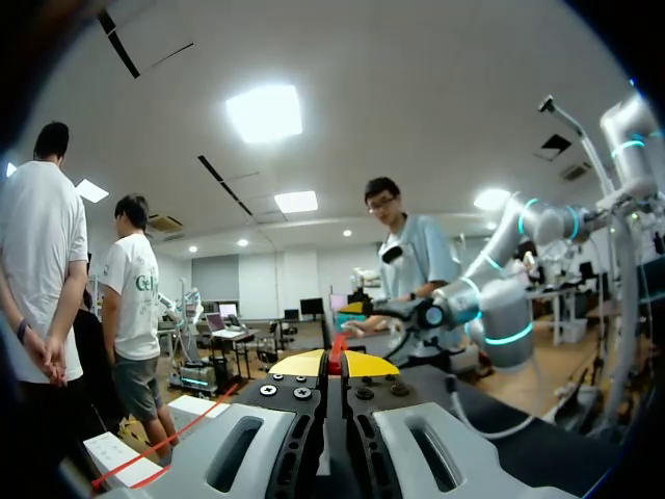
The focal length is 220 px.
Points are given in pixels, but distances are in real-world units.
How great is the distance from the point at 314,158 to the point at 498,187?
3222 millimetres

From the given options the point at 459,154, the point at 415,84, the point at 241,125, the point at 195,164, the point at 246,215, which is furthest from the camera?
the point at 246,215

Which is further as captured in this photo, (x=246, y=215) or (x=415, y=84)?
(x=246, y=215)

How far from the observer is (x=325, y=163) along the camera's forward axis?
8.026ft

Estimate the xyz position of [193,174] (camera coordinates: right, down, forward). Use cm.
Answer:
(-174.3, -100.3, 212.4)

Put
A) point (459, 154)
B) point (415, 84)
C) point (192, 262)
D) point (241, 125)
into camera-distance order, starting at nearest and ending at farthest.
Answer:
point (415, 84) → point (241, 125) → point (459, 154) → point (192, 262)

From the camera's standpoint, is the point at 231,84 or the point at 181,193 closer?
the point at 231,84

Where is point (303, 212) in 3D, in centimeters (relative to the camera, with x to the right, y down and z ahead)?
(-56.9, -74.9, 366.6)

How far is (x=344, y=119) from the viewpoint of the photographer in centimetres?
176.3

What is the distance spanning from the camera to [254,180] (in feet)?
8.404

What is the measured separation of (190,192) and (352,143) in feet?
7.368

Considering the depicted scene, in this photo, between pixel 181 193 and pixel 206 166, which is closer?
pixel 206 166

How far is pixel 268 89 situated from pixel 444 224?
4082mm

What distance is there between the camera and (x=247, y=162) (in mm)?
2188

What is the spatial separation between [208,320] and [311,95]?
8.013 feet

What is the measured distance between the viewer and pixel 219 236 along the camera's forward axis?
12.851ft

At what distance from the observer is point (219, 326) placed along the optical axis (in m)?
2.268

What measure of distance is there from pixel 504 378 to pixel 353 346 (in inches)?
66.82

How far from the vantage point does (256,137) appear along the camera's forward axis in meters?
1.762

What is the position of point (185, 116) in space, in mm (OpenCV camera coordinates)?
(-1337, -1230, 1293)

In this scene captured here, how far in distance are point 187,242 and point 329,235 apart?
312.9cm

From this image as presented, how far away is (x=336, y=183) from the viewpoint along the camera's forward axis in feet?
9.499

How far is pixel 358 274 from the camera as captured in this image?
7.265 feet
